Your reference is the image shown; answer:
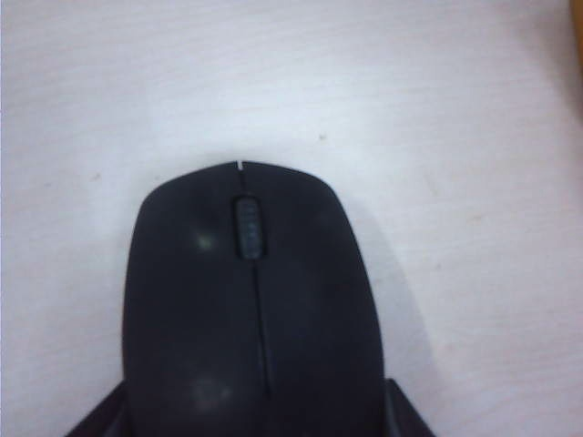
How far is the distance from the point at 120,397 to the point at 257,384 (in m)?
0.028

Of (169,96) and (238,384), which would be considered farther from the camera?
(169,96)

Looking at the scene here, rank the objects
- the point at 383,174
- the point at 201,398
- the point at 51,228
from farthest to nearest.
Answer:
the point at 383,174
the point at 51,228
the point at 201,398

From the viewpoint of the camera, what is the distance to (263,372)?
0.085 m

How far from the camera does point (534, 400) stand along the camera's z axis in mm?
129

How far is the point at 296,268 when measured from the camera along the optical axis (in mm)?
99

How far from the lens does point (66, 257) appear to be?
0.120 m

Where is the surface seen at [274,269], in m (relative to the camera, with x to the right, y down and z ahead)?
(-0.006, 0.012, 0.097)

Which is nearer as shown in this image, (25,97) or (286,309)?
(286,309)

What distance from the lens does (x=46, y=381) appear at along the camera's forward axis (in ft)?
0.363

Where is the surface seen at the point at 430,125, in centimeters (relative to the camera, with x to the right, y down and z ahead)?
(4.8, -3.5, 15.3)

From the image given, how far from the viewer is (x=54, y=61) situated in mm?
137

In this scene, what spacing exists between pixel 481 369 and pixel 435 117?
0.088m

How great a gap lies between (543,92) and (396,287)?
10.3 cm

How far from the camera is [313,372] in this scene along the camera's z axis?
0.088 m

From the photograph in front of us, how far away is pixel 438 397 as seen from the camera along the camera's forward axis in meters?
0.125

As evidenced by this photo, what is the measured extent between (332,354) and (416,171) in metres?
0.080
